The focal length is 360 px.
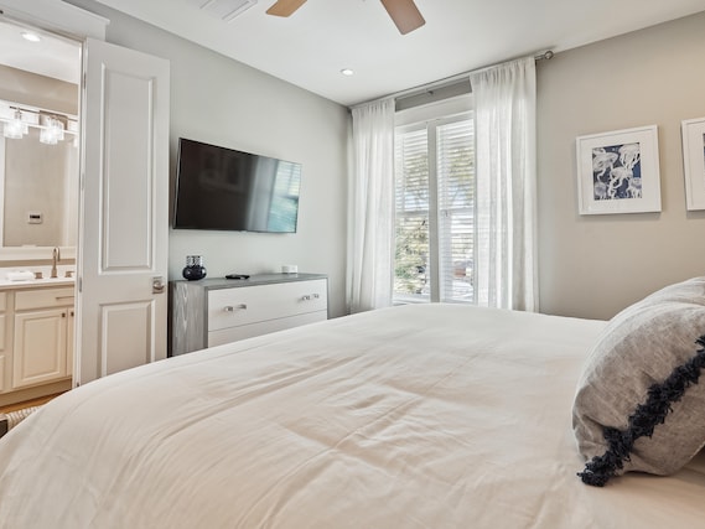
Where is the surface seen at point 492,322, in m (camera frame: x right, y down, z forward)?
(0.69, 0.29, 1.75)

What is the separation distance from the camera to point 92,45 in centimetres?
233

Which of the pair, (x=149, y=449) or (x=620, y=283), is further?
(x=620, y=283)

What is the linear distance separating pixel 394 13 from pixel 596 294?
242cm

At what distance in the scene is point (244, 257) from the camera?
10.9 ft

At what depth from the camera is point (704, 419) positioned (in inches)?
21.1

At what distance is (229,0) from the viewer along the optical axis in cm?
225

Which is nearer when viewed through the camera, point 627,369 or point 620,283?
point 627,369

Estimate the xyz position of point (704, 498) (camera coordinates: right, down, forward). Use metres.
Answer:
(0.52, 0.34, 0.51)

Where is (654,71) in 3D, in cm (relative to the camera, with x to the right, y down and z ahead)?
(216, -138, 251)

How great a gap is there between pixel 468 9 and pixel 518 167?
123cm

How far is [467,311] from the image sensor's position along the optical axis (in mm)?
2009

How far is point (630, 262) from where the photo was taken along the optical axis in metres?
2.60

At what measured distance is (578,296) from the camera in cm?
282

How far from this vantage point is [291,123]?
3676 mm

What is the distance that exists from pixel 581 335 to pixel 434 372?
82 centimetres

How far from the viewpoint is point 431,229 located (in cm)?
362

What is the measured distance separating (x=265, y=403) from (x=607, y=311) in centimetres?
283

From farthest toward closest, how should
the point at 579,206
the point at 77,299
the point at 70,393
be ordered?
the point at 579,206 > the point at 77,299 > the point at 70,393

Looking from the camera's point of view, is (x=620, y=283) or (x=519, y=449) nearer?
(x=519, y=449)

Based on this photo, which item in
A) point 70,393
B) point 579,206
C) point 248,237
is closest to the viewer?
point 70,393

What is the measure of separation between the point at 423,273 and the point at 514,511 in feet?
10.6

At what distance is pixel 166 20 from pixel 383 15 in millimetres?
1546
